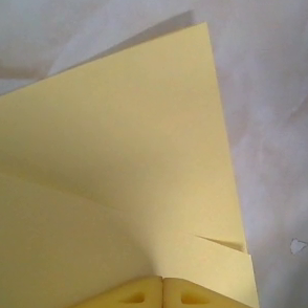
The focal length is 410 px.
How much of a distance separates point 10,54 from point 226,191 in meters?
0.061

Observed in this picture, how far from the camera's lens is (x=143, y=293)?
0.272ft

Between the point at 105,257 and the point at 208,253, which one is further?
the point at 208,253

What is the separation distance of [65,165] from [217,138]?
39 mm

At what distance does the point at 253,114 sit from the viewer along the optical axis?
111 millimetres

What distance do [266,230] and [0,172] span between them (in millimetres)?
85

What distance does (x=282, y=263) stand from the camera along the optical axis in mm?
132

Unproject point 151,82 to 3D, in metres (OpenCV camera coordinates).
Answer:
(-0.001, -0.014, 0.083)

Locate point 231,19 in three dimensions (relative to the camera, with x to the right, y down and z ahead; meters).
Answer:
(0.019, -0.033, 0.099)

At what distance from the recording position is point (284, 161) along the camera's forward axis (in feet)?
0.408

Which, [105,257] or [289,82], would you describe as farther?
[289,82]

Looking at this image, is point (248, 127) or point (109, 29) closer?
point (109, 29)

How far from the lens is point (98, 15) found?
0.075m

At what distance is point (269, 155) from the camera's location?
11.9 centimetres

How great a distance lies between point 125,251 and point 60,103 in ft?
0.105

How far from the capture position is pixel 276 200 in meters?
0.125

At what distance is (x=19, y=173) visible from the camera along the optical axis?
0.068 metres
